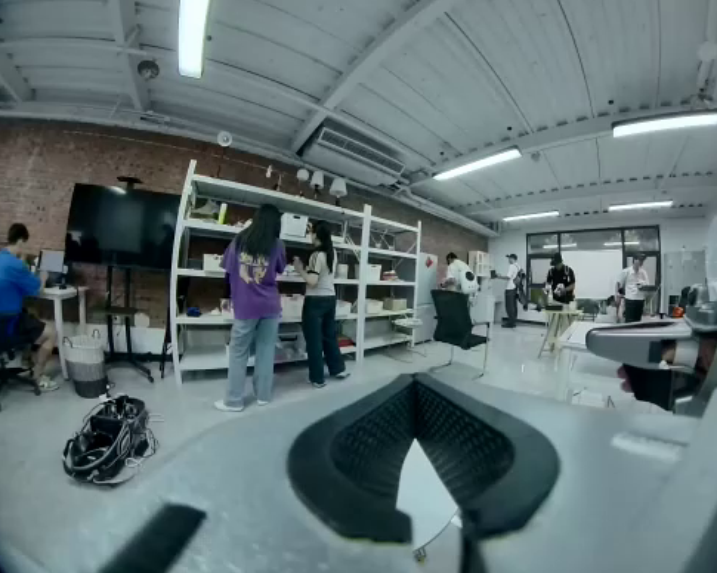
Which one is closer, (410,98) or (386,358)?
(410,98)

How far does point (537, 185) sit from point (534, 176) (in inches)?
14.54

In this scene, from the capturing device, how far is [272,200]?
7.361ft

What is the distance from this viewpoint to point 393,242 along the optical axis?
3.62 m

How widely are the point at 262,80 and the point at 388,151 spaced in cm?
176.1

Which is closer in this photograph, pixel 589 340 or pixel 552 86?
pixel 589 340

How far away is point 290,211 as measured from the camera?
268.7cm

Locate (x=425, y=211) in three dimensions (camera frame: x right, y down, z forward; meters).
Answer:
(1.267, -1.461, 4.052)

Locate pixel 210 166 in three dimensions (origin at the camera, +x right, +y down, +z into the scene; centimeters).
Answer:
(-174.3, -130.3, 220.2)

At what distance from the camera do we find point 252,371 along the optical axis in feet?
7.29

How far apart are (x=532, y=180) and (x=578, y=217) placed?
261.1 centimetres

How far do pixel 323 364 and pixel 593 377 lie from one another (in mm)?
2012

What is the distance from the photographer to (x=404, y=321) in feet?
9.56

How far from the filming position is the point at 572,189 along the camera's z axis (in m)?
2.49

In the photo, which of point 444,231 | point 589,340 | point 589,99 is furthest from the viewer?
point 444,231

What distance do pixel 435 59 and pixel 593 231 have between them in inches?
214.60

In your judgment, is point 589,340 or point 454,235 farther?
point 454,235

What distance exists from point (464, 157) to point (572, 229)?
4.00 m

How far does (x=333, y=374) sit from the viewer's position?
2244mm

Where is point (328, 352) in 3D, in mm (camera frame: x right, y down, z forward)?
(-296, 638, 2182)

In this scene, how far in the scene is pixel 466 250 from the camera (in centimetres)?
487.3

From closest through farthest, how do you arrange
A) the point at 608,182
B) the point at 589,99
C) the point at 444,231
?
1. the point at 589,99
2. the point at 608,182
3. the point at 444,231

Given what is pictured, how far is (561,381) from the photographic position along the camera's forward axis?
823 millimetres
